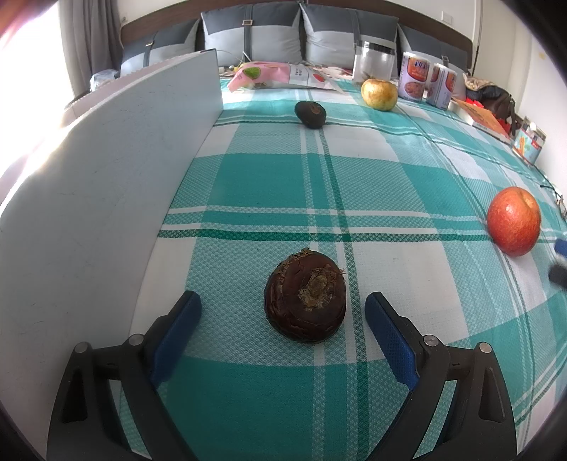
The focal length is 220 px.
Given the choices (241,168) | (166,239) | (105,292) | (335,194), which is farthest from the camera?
(241,168)

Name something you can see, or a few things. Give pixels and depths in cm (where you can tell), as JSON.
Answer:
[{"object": "dark avocado", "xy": [310, 114], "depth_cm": 22.2}, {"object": "pink packet", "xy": [255, 72], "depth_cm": 31.7}, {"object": "yellow-green apple", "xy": [379, 94], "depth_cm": 26.8}, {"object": "glass jar", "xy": [374, 64]}, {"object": "dark brown round fruit", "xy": [306, 297], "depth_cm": 9.3}, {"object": "tin", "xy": [529, 143]}]

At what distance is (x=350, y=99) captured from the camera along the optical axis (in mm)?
318

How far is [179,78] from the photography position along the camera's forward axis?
0.140 m

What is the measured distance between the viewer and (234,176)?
17.9 centimetres

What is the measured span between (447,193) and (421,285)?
11.8 centimetres

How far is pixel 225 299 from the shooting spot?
4.53 inches

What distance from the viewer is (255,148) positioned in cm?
20.6

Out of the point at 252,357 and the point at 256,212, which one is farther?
the point at 256,212

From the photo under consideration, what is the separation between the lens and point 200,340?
100 mm

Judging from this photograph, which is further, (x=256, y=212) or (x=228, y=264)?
(x=256, y=212)

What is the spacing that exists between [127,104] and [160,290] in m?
0.115

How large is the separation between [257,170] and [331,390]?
0.169 m

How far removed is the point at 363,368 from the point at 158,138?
19.5 cm

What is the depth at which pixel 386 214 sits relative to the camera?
0.499ft

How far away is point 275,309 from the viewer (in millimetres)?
92

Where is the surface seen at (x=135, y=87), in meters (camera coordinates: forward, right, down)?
(0.090, -0.089, -0.091)

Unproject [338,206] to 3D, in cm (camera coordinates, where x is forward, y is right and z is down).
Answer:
(15.8, 4.3, -2.1)
